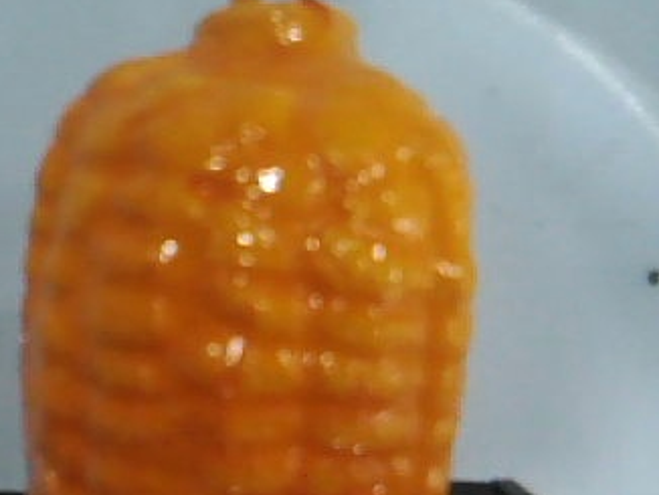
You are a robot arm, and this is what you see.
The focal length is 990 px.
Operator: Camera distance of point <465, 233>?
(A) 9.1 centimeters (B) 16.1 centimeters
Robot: (A)
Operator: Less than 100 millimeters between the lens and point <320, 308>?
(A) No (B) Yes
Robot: (B)
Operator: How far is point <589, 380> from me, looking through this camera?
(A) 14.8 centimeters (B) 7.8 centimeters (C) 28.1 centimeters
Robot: (A)
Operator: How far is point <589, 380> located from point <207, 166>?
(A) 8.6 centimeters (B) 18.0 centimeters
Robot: (A)
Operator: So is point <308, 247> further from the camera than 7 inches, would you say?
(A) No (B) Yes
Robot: (A)
